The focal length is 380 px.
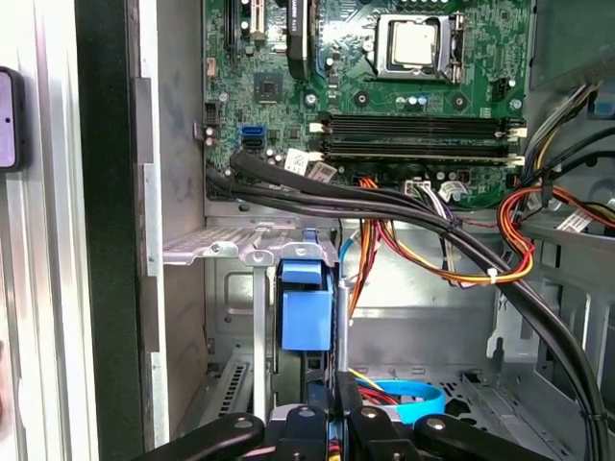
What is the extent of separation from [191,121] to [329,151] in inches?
3.93

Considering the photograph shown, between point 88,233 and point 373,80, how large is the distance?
0.745 ft

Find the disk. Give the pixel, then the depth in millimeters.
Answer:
[306, 322], 164 millimeters

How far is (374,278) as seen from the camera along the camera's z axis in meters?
0.32

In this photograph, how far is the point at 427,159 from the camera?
27.3cm

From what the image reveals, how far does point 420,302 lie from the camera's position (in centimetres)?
32.4

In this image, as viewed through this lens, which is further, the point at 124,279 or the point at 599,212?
the point at 599,212

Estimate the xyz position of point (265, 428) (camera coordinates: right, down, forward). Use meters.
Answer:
(-0.012, 0.055, 0.108)

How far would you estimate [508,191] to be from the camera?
0.30 m

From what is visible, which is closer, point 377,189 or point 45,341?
point 377,189

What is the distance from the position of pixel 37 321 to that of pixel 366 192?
0.999 feet

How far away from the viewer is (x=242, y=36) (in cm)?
28.0

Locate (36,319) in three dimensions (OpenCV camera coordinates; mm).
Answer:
(-236, 73, 327)

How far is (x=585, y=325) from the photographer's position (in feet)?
0.72

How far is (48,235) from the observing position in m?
0.32

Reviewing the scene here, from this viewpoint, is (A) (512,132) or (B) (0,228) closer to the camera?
(A) (512,132)

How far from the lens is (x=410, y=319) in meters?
0.33

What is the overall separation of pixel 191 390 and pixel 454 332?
21.9cm
